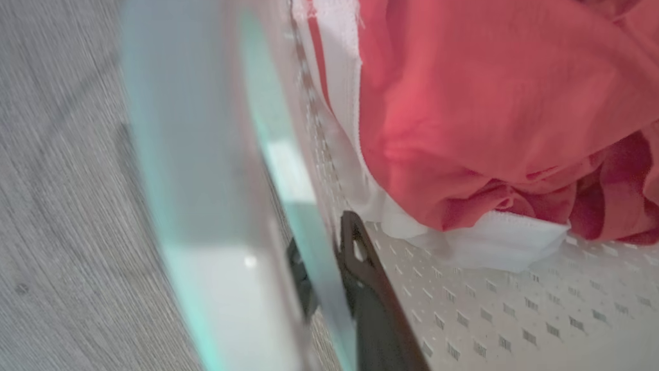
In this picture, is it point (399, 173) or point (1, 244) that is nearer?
point (399, 173)

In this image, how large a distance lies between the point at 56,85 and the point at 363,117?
209 mm

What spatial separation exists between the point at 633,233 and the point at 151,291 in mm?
350

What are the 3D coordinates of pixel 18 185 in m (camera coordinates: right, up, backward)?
(-0.220, 0.000, -0.220)

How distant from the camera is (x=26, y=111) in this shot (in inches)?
8.12

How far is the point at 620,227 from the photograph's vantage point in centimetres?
19.0

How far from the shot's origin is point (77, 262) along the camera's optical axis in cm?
24.2

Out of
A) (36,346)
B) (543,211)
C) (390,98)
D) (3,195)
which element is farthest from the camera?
(36,346)

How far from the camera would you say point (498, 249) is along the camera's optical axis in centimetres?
18.8

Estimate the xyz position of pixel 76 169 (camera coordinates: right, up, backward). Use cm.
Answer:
(-17.7, 1.1, -22.2)

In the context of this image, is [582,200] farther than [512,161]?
Yes

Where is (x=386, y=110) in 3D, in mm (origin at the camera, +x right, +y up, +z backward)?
(25, 32, -135)

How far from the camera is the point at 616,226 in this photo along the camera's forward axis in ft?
0.621

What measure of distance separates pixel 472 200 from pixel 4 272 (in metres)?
0.339

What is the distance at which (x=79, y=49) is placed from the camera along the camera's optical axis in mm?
198

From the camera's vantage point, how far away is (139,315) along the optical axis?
262 millimetres

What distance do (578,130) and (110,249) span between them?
0.311 metres

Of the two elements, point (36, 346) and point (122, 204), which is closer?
point (122, 204)

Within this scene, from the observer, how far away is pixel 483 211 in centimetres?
16.5

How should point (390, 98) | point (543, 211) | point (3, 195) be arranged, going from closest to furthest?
point (390, 98), point (543, 211), point (3, 195)

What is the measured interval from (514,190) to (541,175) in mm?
15

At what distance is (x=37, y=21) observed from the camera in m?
0.190
